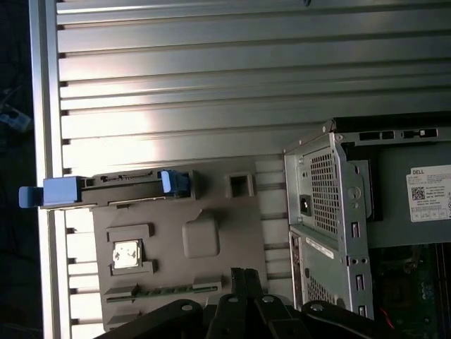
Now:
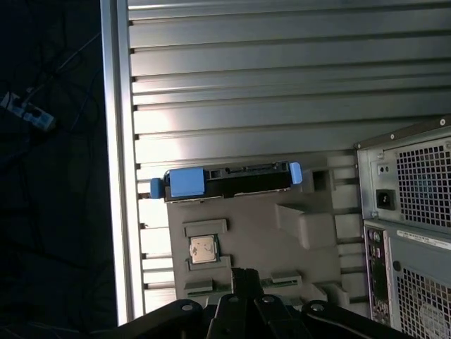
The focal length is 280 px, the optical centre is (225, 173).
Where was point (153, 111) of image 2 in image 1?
[83, 115]
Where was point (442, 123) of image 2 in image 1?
[323, 130]
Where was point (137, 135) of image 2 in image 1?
[67, 140]
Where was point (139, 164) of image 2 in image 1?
[68, 169]
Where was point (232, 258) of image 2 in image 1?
[155, 263]
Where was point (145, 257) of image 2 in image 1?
[73, 262]
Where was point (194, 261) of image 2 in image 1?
[116, 266]
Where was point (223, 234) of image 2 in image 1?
[147, 239]
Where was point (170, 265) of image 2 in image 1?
[95, 271]
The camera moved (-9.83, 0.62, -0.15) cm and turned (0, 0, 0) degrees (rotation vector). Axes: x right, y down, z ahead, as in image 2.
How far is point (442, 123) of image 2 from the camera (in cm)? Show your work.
Match in image 1: (323, 130)
Lens distortion: small
Without the rotation = (323, 130) rotated by (0, 0, 0) degrees = (323, 130)
Parallax in x = 323 - 442 = -119 px
Pixels from centre = 323 - 225 = 98 px
Depth = (focal length * move right - pixels from centre * move ahead) / parallax = (280 * (-9.83) - 98 * (-0.15)) / (-119) = (-2752.4 - (-14.7)) / (-119) = -2737.7 / (-119) = 23.0 cm
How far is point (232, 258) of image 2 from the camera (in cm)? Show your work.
Match in image 1: (155, 263)
Lens distortion: small
Without the rotation = (155, 263) rotated by (0, 0, 0) degrees = (155, 263)
Parallax in x = 155 - 232 = -77 px
Pixels from centre = 155 - 225 = -70 px
Depth = (focal length * move right - pixels from centre * move ahead) / parallax = (280 * (-9.83) - (-70) * (-0.15)) / (-77) = (-2752.4 - 10.5) / (-77) = -2762.9 / (-77) = 35.9 cm
